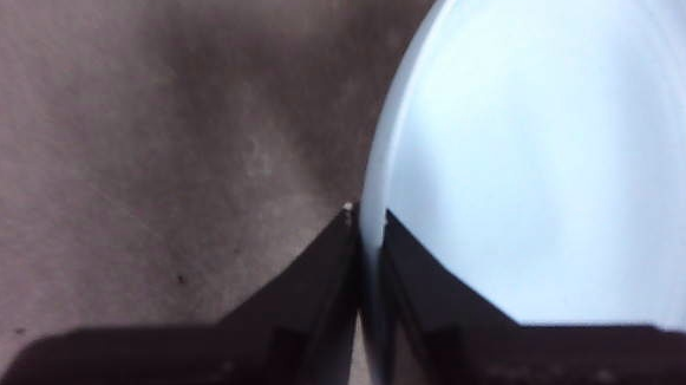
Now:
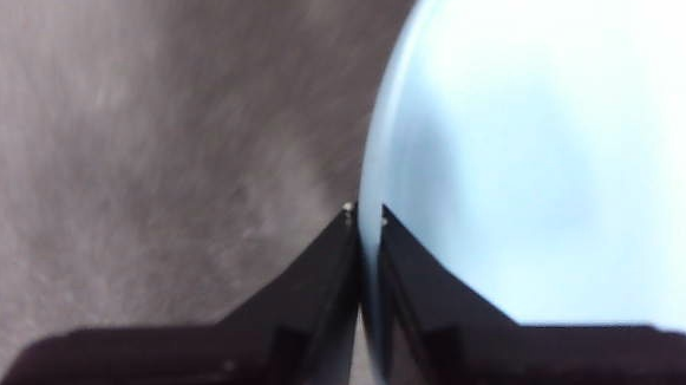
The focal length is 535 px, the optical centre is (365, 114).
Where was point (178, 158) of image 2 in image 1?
[206, 127]
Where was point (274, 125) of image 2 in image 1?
[274, 109]
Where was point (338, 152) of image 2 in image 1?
[318, 129]
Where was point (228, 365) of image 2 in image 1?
on the gripper
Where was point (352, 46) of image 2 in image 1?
[330, 59]
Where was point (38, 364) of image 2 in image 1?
on the gripper
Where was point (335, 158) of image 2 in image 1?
[316, 133]
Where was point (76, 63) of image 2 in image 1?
[136, 59]
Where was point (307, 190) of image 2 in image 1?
[295, 153]
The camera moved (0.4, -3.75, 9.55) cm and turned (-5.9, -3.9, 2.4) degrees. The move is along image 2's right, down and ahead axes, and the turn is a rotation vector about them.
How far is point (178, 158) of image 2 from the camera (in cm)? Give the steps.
Match in image 1: (206, 127)
Lens distortion: small
Corrected for the turn = (206, 127) rotated by (5.9, 3.9, -2.4) degrees = (244, 78)
Shift in y = 78 - 158 = -80 px
Pixels from centre = 78 - 114 = -36 px
Depth = (focal length * move down - pixels from centre * move ahead) / shift = (535 * (-3.75) - (-36) * 9.55) / (-80) = (-2006.25 - (-343.8)) / (-80) = -1662.45 / (-80) = 20.8 cm
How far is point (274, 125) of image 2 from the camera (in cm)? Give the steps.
Match in image 1: (274, 109)
Lens distortion: small
Corrected for the turn = (274, 109) rotated by (5.9, 3.9, -2.4) degrees = (309, 57)
Shift in y = 57 - 125 = -68 px
Pixels from centre = 57 - 114 = -57 px
Depth = (focal length * move down - pixels from centre * move ahead) / shift = (535 * (-3.75) - (-57) * 9.55) / (-68) = (-2006.25 - (-544.35)) / (-68) = -1461.9 / (-68) = 21.5 cm
